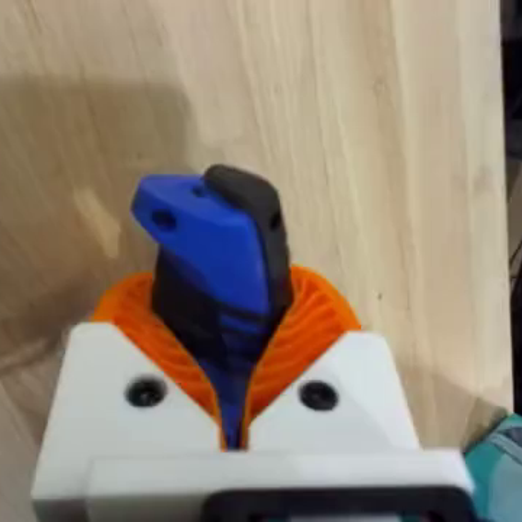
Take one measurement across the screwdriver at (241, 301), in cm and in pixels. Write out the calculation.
Real size ≈ 4.3 cm
Edge pixels: (160, 318), (292, 291)
Size in the image = √((292 - 160)² + (318 - 291)²) = 135 px
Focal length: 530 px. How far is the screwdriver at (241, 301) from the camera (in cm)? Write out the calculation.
Depth = focal length · real size / size in the image = 530 · 4.3 / 135 = 16.9 cm
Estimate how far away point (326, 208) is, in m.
0.27
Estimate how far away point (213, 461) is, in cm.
11.3
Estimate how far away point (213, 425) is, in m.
0.13
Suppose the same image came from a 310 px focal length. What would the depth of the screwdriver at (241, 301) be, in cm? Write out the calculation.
Depth = focal length · real size / size in the image = 310 · 4.3 / 135 = 9.9 cm
